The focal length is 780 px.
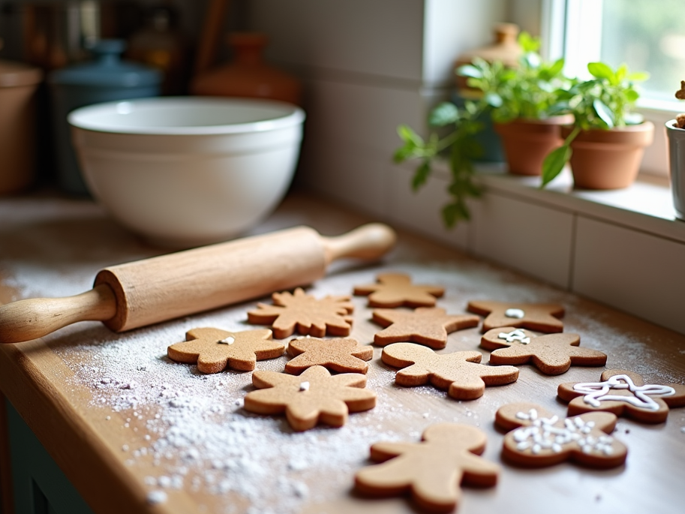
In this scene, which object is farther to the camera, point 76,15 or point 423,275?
point 76,15

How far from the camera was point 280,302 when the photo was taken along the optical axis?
3.04 feet

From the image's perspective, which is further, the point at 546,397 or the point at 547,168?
the point at 547,168

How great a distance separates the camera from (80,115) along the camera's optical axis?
1.19 m

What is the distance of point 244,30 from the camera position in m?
1.72

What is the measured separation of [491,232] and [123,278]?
1.79 ft

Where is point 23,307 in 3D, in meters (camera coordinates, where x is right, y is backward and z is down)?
(-0.32, -0.78, 0.05)

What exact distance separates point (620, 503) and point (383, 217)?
0.84 m

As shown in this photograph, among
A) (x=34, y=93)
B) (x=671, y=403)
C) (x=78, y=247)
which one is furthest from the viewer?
(x=34, y=93)

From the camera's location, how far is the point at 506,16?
1253mm

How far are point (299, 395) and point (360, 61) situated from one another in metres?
0.80

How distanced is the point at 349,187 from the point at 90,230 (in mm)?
465

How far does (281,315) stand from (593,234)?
1.31 ft

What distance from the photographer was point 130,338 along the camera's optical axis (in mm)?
841

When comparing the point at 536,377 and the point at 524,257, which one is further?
the point at 524,257

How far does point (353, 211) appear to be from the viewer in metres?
1.40

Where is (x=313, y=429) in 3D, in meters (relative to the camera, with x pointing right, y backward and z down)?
(-0.02, -0.65, 0.14)

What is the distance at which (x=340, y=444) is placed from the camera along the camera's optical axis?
2.07 ft

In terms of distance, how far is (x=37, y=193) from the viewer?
1479 millimetres

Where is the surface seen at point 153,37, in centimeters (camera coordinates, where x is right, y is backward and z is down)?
(-38, -155, -44)

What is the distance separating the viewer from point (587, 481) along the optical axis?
585 mm

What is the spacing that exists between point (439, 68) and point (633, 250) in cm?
45

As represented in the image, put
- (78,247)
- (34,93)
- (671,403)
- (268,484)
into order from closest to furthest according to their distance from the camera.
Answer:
(268,484), (671,403), (78,247), (34,93)
